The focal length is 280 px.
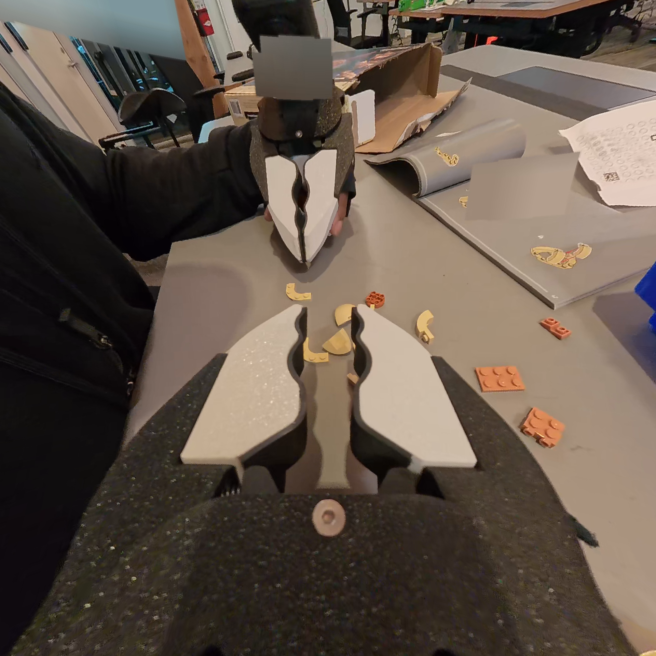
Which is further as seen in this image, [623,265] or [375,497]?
[623,265]

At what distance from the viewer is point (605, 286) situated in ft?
0.67

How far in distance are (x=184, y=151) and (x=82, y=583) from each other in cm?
39.6

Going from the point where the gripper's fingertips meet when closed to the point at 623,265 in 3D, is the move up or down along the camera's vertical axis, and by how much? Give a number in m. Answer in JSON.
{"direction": "up", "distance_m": 0.039}

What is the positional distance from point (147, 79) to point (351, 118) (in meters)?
2.74

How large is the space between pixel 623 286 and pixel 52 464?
38.3 cm

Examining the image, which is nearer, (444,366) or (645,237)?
(444,366)

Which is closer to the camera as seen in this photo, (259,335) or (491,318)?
(259,335)

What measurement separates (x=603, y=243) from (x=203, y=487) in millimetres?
323

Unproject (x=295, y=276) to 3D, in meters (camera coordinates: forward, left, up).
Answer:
(0.272, 0.033, 0.050)

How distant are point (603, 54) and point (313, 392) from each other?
16.542 feet

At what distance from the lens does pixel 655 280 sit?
0.15 m

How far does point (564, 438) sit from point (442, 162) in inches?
10.94

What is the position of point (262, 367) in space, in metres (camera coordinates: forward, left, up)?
(0.089, 0.021, -0.013)

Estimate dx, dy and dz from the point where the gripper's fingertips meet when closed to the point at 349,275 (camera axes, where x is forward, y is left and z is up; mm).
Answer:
(115, -20, 40)

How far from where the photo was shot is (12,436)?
13.5 centimetres

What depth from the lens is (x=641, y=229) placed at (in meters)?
0.23

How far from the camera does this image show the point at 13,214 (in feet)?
0.58

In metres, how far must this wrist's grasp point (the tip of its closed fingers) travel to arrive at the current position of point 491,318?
0.14

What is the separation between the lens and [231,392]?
79 millimetres

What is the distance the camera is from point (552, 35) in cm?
186.8

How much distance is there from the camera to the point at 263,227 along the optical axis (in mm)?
343

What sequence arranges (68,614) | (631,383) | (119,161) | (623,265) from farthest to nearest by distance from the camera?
1. (119,161)
2. (623,265)
3. (631,383)
4. (68,614)

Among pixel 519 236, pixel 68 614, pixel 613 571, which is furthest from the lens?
pixel 519 236

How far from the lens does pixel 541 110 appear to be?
16.15 inches

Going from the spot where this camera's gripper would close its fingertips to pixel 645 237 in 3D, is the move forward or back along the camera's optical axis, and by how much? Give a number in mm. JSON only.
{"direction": "forward", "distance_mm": 80}

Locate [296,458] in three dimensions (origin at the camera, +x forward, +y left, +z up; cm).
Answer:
(7.6, 0.9, -3.6)
